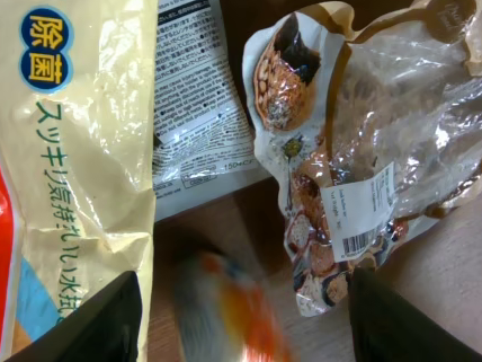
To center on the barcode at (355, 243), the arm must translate right.
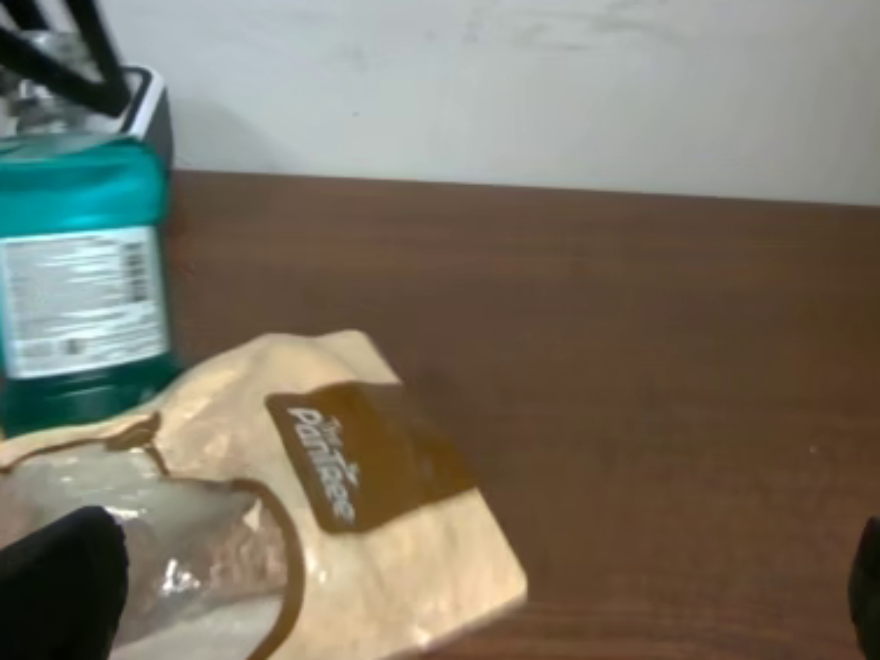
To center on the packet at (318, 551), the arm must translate left.
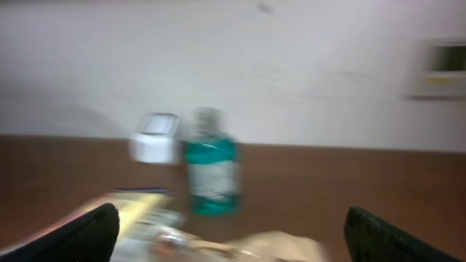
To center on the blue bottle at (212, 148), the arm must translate left.
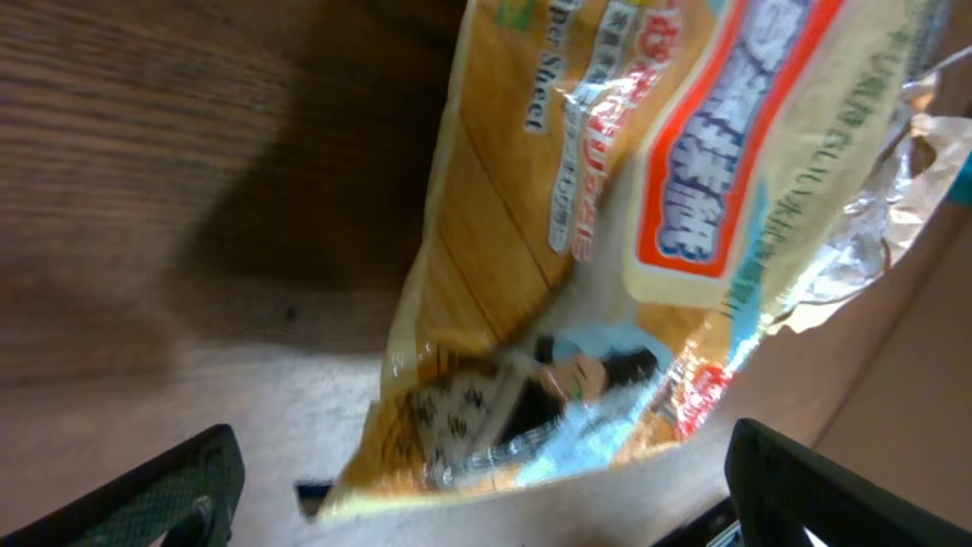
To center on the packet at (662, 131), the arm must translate right.
